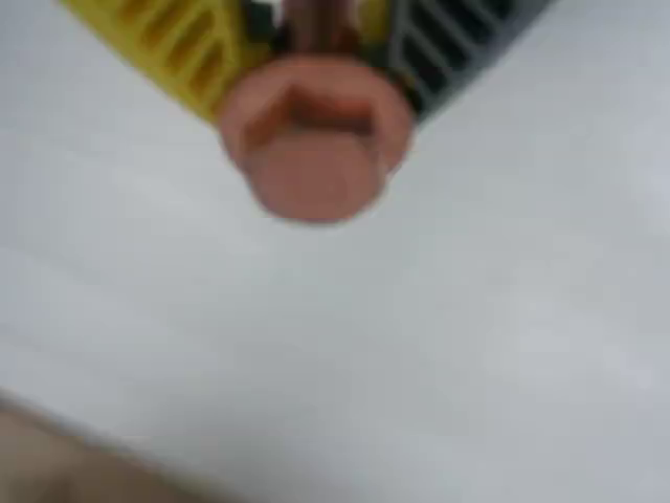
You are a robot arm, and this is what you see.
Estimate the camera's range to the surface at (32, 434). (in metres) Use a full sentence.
The surface at (32, 434) appears at a camera distance of 0.286 m.
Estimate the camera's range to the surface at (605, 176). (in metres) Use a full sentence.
The surface at (605, 176) appears at a camera distance of 0.387 m.
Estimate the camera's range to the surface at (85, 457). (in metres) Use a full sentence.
The surface at (85, 457) appears at a camera distance of 0.290 m.
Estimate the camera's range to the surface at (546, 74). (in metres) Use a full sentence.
The surface at (546, 74) appears at a camera distance of 0.379 m.
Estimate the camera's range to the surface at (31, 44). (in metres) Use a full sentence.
The surface at (31, 44) appears at a camera distance of 0.326 m.
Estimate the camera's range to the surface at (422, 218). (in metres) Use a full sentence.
The surface at (422, 218) appears at a camera distance of 0.374 m.
